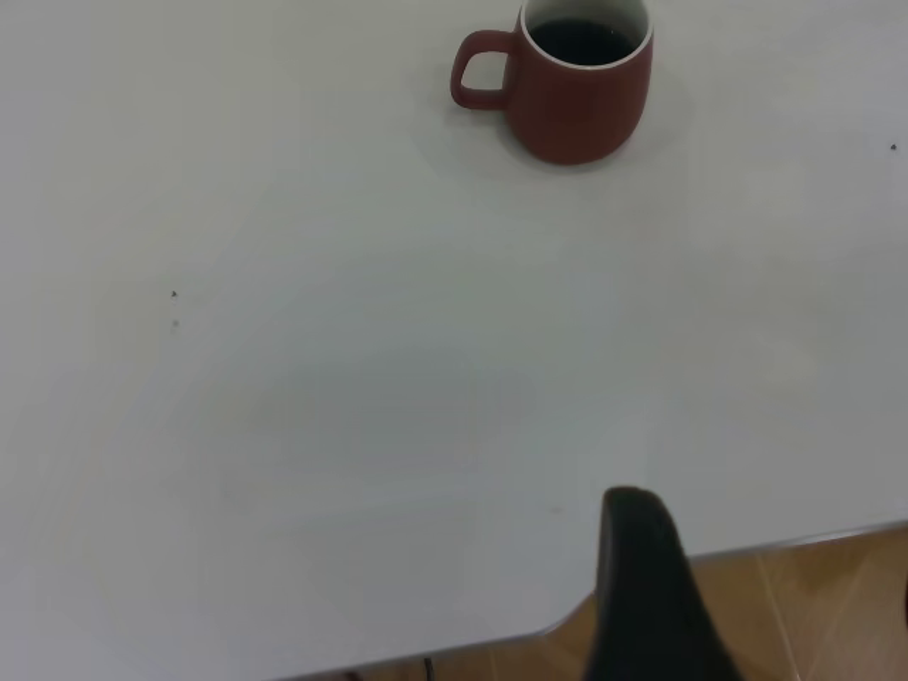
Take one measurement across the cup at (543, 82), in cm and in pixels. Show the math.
Actual span ≈ 12.4 cm
Edges: (450, 82), (649, 82)
Span in pixels = 649 − 450 = 199 px
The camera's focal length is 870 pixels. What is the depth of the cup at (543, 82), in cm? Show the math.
Depth = focal length × actual span / span in pixels = 870 × 12.4 / 199 = 54.2 cm
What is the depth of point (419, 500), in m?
0.47
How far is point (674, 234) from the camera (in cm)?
54.6
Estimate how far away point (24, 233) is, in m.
0.55
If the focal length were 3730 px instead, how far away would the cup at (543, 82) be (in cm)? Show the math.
Depth = focal length × actual span / span in pixels = 3730 × 12.4 / 199 = 232.4 cm
